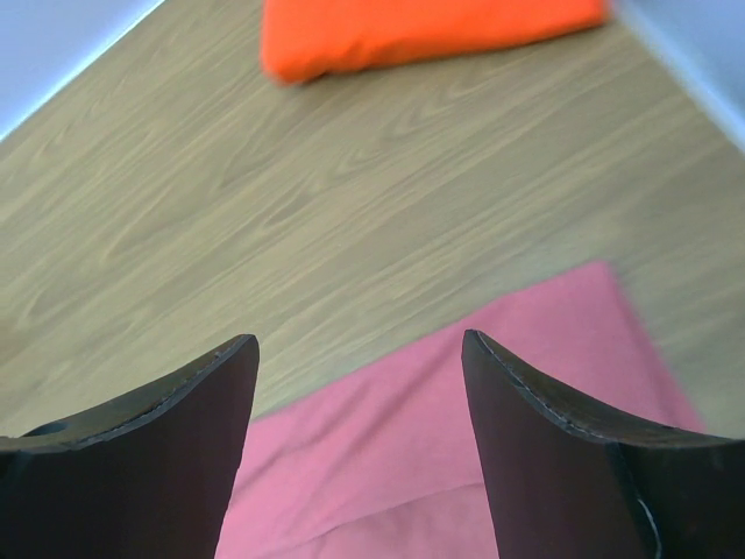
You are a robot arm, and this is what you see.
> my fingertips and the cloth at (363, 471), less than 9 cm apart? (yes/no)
no
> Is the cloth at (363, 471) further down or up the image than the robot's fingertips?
down
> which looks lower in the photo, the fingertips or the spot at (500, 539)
the spot at (500, 539)
